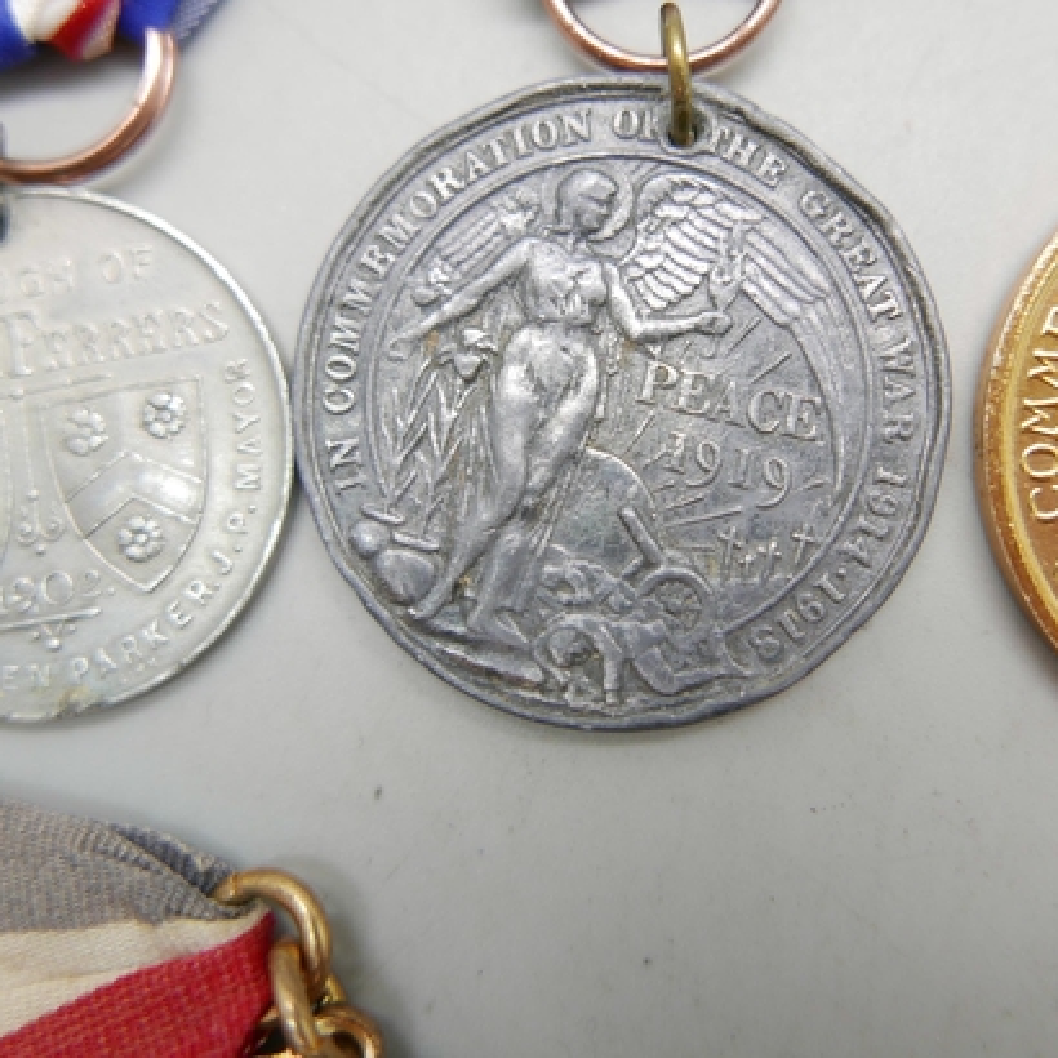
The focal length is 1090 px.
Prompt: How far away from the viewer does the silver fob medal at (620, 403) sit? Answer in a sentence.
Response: Along the camera's viewing axis, the silver fob medal at (620, 403) is 5.4 centimeters out.

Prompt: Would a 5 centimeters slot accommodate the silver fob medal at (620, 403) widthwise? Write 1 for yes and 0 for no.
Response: 1

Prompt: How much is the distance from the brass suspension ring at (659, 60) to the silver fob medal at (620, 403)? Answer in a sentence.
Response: The direct distance between the brass suspension ring at (659, 60) and the silver fob medal at (620, 403) works out to 1.7 centimeters.

